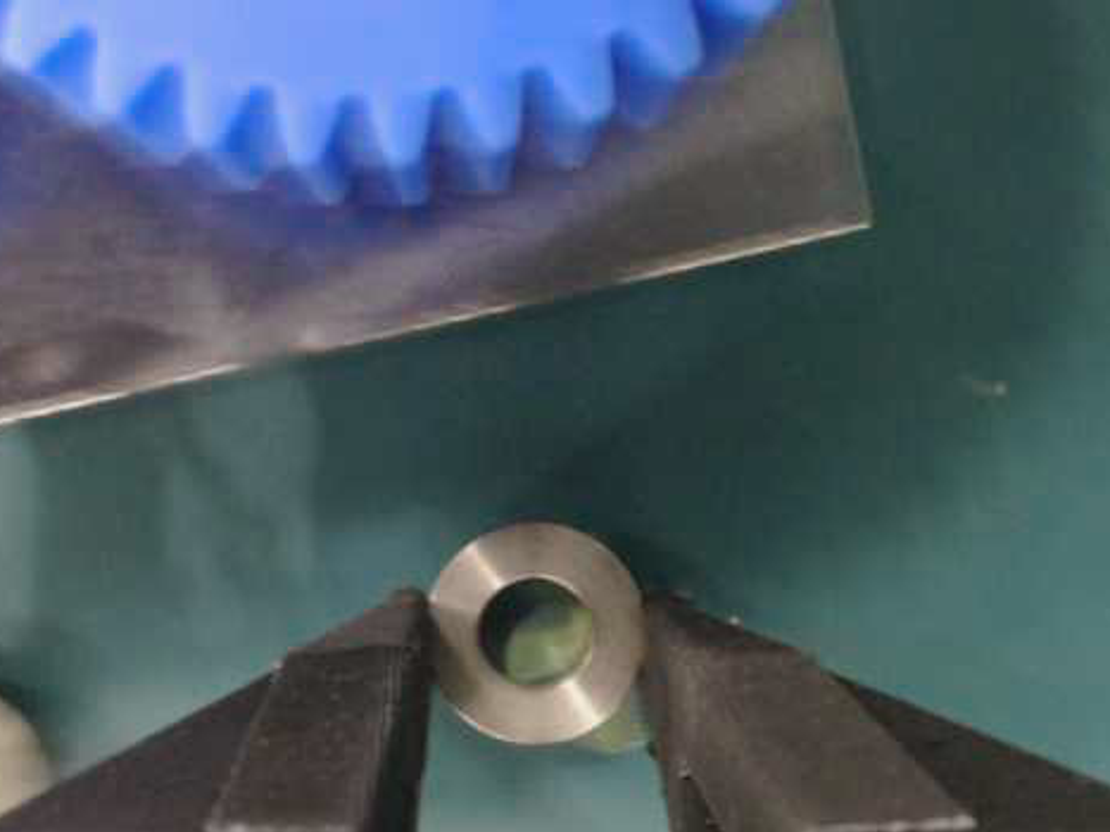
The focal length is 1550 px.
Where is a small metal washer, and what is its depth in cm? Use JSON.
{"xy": [564, 711], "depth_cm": 15.3}
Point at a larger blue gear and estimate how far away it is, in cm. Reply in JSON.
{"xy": [322, 96], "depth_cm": 10.0}
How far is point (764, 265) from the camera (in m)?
0.163
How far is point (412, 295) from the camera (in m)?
0.159
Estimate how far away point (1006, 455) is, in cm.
16.8
